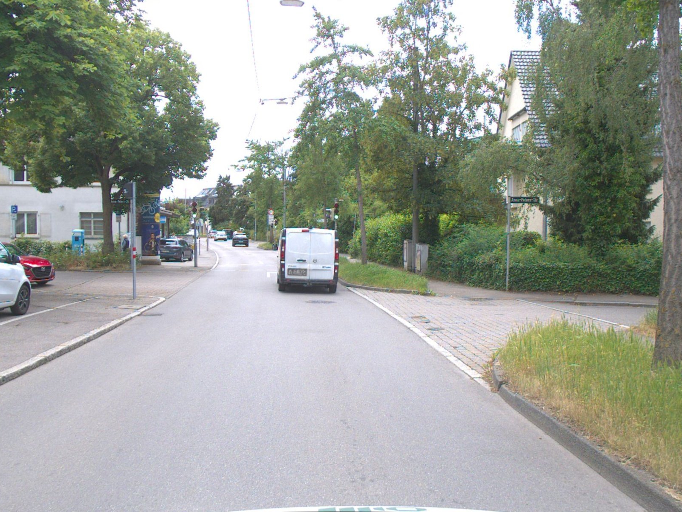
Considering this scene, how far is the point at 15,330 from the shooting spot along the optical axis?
38.0ft

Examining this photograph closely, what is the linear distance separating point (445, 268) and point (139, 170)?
1540cm

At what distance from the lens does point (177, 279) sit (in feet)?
87.4

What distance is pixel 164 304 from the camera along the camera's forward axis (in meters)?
17.4

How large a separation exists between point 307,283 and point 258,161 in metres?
60.2

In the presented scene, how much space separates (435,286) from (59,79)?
1357 cm

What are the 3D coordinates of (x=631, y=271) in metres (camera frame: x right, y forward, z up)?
(8.77, 20.85, -0.45)

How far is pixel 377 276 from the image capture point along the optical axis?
2351 cm

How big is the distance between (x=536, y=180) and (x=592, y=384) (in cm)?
1661

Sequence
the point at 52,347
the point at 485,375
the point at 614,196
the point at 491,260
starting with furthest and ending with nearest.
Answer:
the point at 491,260, the point at 614,196, the point at 52,347, the point at 485,375

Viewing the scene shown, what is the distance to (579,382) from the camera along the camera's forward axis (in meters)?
6.01

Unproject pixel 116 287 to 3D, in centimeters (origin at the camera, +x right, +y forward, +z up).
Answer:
(-747, 2288, -101)

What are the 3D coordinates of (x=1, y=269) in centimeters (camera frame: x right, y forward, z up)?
(-620, 1253, -23)

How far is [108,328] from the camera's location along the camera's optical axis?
1225 cm

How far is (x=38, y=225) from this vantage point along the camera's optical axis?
42175 millimetres

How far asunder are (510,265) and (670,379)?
1725 centimetres

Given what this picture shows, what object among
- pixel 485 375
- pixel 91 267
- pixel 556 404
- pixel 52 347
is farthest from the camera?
pixel 91 267

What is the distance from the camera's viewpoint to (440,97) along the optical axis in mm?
29423

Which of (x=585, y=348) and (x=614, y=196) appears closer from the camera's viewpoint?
(x=585, y=348)

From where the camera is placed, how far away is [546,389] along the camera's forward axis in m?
6.47

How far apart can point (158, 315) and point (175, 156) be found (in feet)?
60.1

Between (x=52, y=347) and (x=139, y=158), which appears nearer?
(x=52, y=347)
